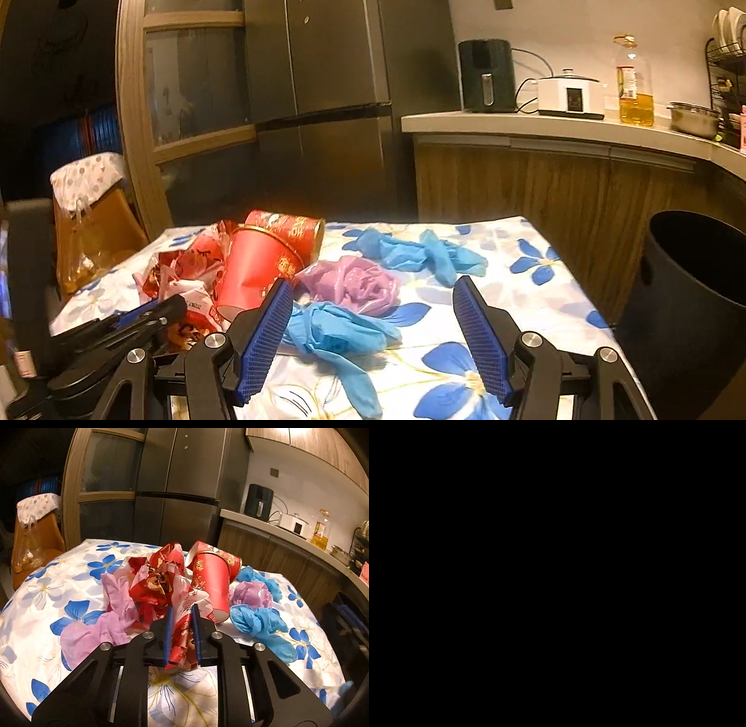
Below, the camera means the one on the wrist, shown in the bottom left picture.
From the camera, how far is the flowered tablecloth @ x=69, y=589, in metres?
About 0.180 m
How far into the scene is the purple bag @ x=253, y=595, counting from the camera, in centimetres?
About 20.4 cm
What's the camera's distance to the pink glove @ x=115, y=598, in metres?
About 0.141 m
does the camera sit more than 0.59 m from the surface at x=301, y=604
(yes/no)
No
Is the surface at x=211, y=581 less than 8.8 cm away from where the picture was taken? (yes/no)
No
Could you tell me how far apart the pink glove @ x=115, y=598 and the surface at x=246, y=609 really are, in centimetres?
About 16.2 cm
